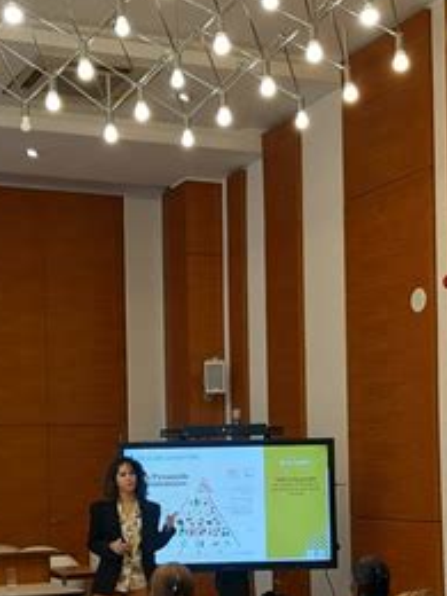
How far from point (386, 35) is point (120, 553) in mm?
3748

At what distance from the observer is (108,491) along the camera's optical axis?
20.6 feet

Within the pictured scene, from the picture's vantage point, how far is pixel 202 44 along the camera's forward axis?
7538 millimetres

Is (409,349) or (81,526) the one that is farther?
(81,526)

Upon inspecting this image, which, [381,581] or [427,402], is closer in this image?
[381,581]

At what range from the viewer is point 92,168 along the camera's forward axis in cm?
934

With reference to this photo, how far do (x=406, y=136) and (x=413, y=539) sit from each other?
253 cm

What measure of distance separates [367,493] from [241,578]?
1.02m

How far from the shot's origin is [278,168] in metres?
8.69

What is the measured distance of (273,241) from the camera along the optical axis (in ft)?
28.6

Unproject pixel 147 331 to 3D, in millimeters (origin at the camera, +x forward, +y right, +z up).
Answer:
(10284, -703, -312)

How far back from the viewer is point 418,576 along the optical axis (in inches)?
270

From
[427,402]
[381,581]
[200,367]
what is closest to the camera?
[381,581]

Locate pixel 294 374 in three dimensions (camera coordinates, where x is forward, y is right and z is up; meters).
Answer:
(8.36, 0.53, -0.58)

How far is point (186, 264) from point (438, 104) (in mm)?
3151

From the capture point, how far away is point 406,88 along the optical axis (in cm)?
725

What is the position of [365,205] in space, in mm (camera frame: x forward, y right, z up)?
(7606, 937, 598)

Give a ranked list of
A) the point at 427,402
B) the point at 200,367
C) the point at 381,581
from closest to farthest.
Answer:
1. the point at 381,581
2. the point at 427,402
3. the point at 200,367

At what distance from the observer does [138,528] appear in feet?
20.4

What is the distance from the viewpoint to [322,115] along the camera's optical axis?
820 cm

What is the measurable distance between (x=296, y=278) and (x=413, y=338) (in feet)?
5.04

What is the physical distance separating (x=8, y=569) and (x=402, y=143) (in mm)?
3856

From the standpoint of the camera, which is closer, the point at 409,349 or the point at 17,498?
the point at 409,349
